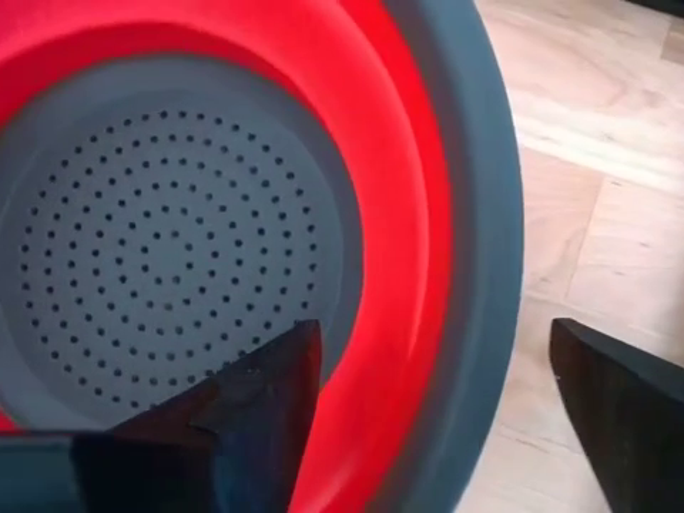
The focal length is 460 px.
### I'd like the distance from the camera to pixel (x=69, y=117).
16.7cm.

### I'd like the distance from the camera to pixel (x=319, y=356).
10.5cm.

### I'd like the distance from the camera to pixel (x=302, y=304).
15.9cm.

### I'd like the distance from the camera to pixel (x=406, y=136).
10.5cm.

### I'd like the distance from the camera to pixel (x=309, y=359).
9.4cm.

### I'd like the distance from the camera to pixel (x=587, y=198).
15.0cm.

